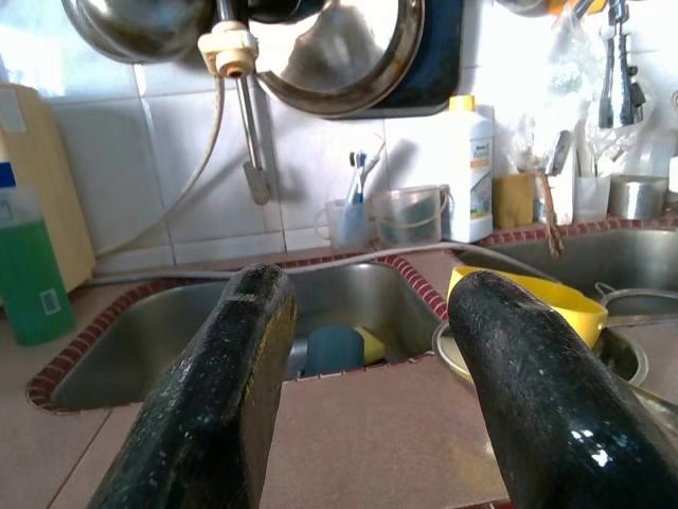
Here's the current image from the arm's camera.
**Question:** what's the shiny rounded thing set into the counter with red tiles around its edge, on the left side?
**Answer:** it's a metal kitchen sink.

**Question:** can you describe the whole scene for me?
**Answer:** this is a kitchen counter with two metal sinks edged in red tile, seen between two black gripper fingers. pans hang on the white tiled wall, and bottles, cups and other containers are lined up along the back. a yellow container sits on the right, and a bottle of green liquid stands on the left.

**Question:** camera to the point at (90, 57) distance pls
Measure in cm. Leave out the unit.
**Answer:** 62.1

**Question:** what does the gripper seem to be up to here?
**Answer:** probably handling dishes at the sink

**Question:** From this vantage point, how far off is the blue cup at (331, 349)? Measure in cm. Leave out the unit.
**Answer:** 54.4

